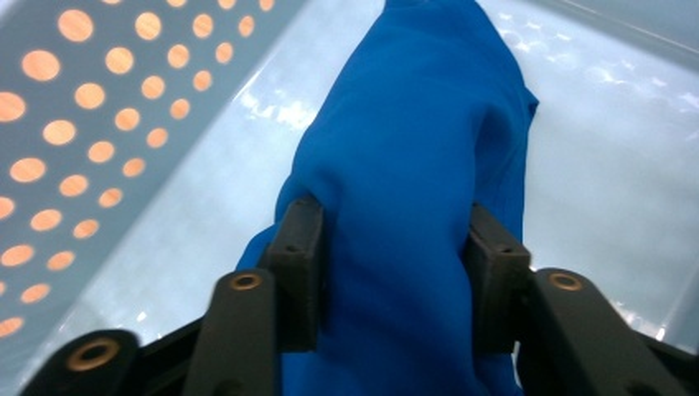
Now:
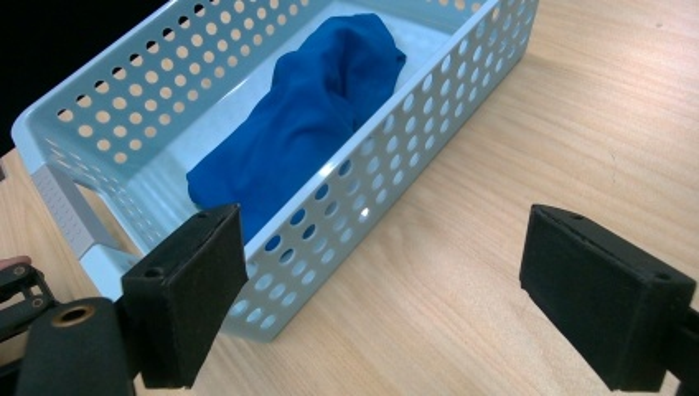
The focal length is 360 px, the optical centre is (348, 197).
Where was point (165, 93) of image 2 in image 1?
[46, 220]
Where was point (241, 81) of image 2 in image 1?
[203, 137]
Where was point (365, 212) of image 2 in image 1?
out of view
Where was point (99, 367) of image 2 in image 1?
on the gripper
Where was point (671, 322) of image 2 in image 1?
on the gripper
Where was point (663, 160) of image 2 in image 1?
out of view
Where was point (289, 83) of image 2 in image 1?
[375, 285]
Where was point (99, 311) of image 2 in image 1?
on the gripper
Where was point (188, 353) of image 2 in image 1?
on the gripper
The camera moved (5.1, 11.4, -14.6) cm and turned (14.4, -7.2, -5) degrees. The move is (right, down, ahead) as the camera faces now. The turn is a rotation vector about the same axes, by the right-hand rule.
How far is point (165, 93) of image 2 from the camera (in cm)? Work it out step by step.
Same point in image 1: (46, 220)
Lens distortion: small
Without the rotation = (46, 220) rotated by (-14.4, 7.2, 5) degrees = (102, 284)
Disparity in y = 284 - 93 = 191 px
Pixels from centre = 284 - 197 = 87 px
Depth = (focal length * move down - pixels from centre * move ahead) / disparity = (360 * 11.4 - 87 * (-14.6)) / 191 = (4104 - (-1270.2)) / 191 = 5374.2 / 191 = 28.1 cm
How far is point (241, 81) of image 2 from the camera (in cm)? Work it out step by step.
Same point in image 1: (203, 137)
Lens distortion: small
Without the rotation = (203, 137) rotated by (-14.4, 7.2, 5) degrees = (257, 219)
Disparity in y = 219 - 81 = 138 px
Pixels from centre = 219 - 197 = 22 px
Depth = (focal length * move down - pixels from centre * move ahead) / disparity = (360 * 11.4 - 22 * (-14.6)) / 138 = (4104 - (-321.2)) / 138 = 4425.2 / 138 = 32.1 cm
